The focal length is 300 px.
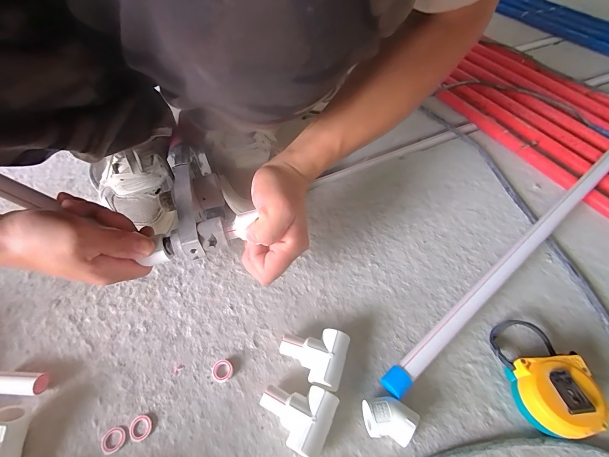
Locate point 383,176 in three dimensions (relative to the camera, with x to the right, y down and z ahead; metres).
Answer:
(0.128, -0.084, 0.498)

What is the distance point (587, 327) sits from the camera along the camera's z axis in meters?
0.335

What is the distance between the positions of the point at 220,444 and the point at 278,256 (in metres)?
0.182

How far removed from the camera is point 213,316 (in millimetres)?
351

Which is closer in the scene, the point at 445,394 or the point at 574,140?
the point at 445,394

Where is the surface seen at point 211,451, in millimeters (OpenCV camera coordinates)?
(-85, 204, 270)

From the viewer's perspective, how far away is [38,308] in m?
0.360

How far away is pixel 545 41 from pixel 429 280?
2.768ft

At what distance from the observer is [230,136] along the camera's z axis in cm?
43.3

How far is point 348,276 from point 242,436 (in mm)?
205

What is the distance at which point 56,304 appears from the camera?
363mm

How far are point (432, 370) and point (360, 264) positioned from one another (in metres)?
0.142

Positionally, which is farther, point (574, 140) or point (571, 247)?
point (574, 140)

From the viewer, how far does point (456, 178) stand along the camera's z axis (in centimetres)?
48.6

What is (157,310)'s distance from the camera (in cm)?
35.7

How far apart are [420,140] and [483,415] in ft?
1.439

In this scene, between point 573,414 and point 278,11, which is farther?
point 573,414

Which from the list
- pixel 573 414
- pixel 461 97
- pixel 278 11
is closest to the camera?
pixel 278 11

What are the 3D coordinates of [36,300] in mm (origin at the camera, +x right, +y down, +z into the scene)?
(-331, 90, 366)

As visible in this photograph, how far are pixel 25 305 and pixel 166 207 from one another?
21.0 cm

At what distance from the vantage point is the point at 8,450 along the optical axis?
25.4cm

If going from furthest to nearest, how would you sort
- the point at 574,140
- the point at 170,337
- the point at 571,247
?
the point at 574,140, the point at 571,247, the point at 170,337

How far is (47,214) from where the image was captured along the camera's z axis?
0.250 metres
